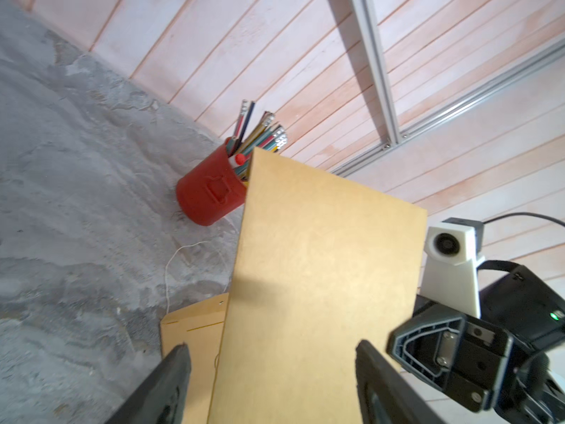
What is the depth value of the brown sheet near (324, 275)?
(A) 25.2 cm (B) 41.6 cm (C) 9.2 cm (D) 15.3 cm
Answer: (D) 15.3 cm
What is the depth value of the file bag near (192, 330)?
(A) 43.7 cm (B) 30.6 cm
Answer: (B) 30.6 cm
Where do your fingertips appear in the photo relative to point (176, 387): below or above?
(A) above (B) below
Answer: (A) above
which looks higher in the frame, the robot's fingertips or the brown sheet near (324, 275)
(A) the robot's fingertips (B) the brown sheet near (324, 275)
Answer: (B) the brown sheet near (324, 275)
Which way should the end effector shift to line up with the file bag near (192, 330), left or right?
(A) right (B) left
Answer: (B) left
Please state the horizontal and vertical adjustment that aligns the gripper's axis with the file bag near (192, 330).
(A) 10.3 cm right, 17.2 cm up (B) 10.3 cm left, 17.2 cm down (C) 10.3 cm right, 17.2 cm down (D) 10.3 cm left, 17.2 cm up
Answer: (B) 10.3 cm left, 17.2 cm down
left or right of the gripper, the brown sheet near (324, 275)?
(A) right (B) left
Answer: (A) right
